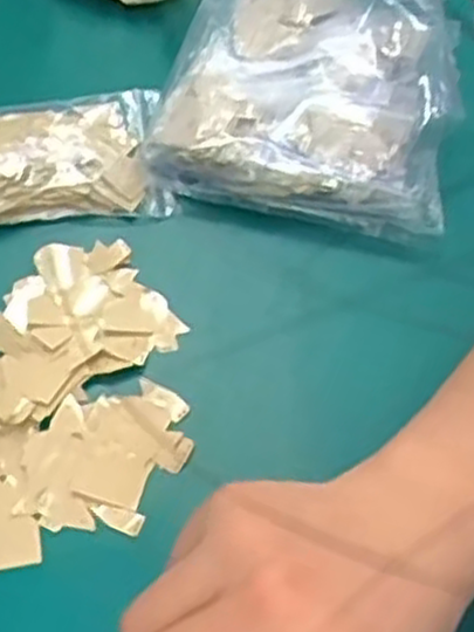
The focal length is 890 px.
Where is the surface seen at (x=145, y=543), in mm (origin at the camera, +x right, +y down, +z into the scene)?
(-38, 94, 365)

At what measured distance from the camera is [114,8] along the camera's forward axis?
52.0 centimetres

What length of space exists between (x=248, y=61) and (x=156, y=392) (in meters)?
0.19

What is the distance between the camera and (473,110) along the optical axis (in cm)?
44.4

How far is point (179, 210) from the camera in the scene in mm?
449

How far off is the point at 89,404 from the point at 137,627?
0.16 meters

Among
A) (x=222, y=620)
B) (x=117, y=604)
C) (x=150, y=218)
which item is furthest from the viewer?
(x=150, y=218)

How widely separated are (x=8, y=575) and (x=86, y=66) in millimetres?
310

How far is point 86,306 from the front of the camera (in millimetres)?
420

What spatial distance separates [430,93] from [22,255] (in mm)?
216

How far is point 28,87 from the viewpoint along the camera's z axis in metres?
0.54

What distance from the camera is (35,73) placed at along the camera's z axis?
1.756 ft

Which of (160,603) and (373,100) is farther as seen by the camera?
(373,100)

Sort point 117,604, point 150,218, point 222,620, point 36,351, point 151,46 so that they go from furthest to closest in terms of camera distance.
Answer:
point 151,46 → point 150,218 → point 36,351 → point 117,604 → point 222,620

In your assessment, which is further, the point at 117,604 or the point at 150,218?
the point at 150,218

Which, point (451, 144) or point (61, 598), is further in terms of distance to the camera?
point (451, 144)

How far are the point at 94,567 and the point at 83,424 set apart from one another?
0.202 feet

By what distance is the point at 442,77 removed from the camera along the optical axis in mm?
451

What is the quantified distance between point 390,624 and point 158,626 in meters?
0.06

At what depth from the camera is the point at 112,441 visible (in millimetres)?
383

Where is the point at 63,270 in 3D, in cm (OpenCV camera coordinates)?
(-8.5, -2.2, 43.1)

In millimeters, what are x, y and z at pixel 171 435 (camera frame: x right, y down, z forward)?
(-29, 53, 388)

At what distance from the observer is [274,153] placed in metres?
0.44
